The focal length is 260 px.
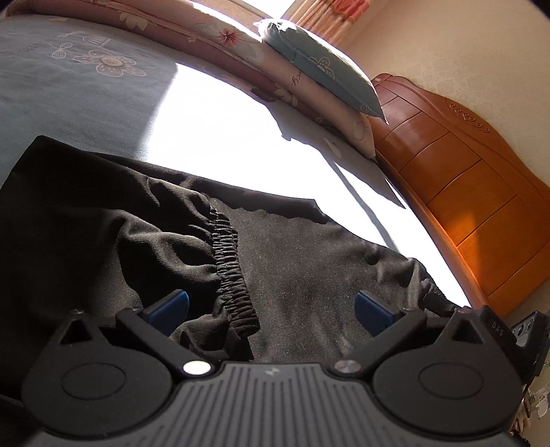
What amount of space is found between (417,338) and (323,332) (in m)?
0.183

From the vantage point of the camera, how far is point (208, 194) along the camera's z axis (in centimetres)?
27.5

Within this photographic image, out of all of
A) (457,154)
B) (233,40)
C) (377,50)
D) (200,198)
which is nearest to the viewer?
(200,198)

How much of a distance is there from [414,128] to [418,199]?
47.5 centimetres

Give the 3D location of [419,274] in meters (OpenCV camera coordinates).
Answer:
(0.275, 0.078, 0.419)

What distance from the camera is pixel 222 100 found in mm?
544

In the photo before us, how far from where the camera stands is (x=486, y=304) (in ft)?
2.248

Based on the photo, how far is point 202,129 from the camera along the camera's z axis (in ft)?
1.262

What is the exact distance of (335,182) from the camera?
600 millimetres

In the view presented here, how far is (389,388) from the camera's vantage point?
0.159 feet

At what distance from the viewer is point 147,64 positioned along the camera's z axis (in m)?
0.466

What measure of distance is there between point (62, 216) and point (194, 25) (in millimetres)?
934

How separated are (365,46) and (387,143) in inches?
55.08

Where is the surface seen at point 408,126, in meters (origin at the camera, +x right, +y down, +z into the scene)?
(0.792, -0.619, 1.251)

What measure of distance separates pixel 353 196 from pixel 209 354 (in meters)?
0.558

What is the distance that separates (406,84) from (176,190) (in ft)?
6.081

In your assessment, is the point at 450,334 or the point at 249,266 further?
the point at 249,266

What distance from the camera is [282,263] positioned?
0.275 metres

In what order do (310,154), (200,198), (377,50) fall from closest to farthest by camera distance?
1. (200,198)
2. (310,154)
3. (377,50)

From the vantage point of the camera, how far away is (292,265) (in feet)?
0.931

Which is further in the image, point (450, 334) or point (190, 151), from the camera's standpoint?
point (190, 151)

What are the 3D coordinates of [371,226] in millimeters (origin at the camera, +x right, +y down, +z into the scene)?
(223, -15, 551)

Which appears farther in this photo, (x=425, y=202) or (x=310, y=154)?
(x=425, y=202)
